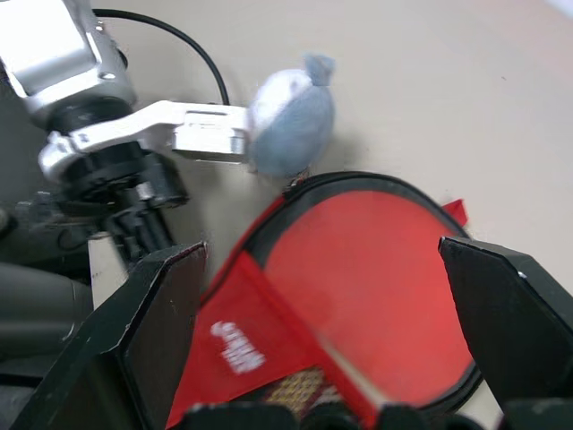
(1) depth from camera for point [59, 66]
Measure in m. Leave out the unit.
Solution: 0.183
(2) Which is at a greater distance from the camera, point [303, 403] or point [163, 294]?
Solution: point [303, 403]
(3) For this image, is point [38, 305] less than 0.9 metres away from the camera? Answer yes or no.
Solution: Yes.
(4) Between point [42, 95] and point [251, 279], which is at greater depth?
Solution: point [251, 279]
